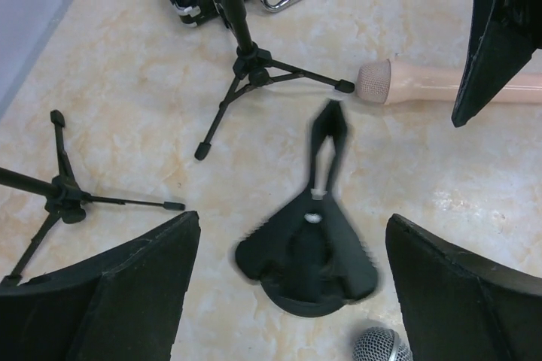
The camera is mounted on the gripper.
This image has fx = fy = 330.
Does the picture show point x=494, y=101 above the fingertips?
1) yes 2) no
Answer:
1
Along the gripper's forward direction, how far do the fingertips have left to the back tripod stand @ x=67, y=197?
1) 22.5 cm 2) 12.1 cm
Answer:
2
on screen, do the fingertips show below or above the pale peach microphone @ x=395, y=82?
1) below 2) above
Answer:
1
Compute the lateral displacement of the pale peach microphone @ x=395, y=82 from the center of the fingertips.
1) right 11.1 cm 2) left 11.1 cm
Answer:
1
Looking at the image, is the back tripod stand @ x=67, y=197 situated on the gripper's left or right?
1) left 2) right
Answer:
1
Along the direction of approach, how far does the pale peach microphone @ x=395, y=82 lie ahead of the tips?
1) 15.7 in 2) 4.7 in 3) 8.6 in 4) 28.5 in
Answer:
3
